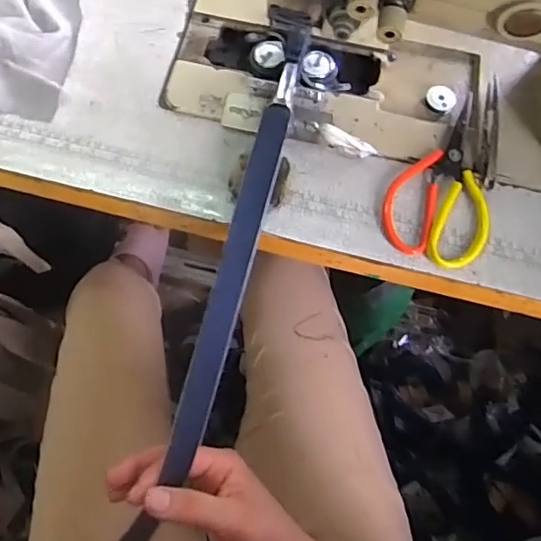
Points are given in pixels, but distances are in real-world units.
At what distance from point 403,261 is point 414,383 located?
0.651 metres

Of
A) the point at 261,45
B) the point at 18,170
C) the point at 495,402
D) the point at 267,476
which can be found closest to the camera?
the point at 18,170

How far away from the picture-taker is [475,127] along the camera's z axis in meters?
0.520

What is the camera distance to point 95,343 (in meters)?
0.599

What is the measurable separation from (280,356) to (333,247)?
0.177m

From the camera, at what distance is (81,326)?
2.047ft

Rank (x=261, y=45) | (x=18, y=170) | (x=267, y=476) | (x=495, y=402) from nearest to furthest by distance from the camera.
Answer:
(x=18, y=170), (x=261, y=45), (x=267, y=476), (x=495, y=402)

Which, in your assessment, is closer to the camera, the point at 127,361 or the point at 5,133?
the point at 5,133

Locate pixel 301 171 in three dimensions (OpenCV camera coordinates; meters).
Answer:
(0.028, -0.095, 0.504)

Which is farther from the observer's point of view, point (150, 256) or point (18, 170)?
point (150, 256)

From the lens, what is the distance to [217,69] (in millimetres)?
519

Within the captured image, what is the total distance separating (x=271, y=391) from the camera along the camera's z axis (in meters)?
0.617

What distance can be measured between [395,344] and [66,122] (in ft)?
2.718

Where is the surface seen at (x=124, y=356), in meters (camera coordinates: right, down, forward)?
(-0.159, 0.090, 0.601)

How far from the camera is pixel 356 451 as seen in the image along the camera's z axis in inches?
23.33

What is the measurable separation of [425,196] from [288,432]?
278mm

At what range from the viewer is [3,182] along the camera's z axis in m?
0.487

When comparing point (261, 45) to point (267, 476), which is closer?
point (261, 45)

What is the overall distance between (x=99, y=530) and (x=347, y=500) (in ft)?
0.774

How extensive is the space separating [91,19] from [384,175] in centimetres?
34.3

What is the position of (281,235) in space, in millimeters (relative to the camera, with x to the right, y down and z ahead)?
(9, -34, 490)

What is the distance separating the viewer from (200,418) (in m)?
0.428

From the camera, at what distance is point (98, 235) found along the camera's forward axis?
1067 mm
